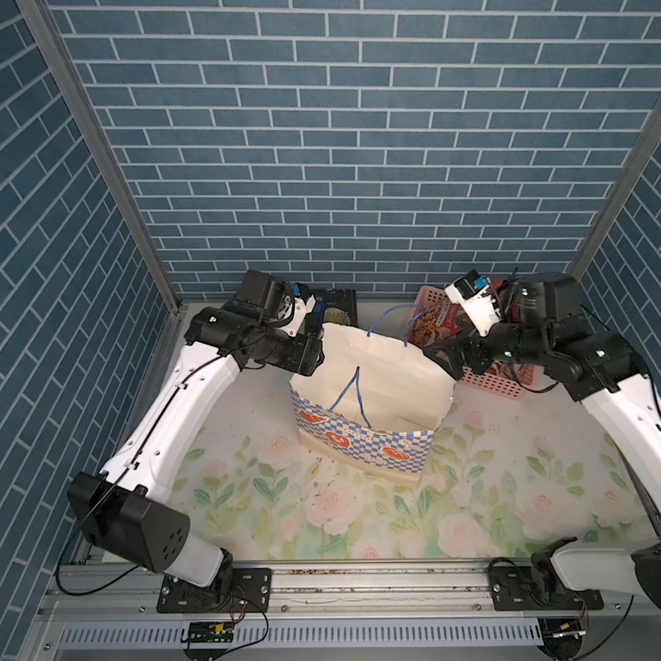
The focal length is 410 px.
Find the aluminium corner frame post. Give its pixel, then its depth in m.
(113, 161), 0.920 m
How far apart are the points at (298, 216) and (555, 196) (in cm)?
65.0
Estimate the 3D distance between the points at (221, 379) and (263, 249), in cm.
71.1
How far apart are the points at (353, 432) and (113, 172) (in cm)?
79.8
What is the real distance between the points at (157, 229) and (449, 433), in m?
0.916
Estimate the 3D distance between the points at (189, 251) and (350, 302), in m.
0.479
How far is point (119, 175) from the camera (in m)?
0.945
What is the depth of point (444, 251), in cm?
113.7
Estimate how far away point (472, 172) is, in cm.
96.3
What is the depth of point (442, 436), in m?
0.959
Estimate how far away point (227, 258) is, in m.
1.148
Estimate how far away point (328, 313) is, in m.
1.185
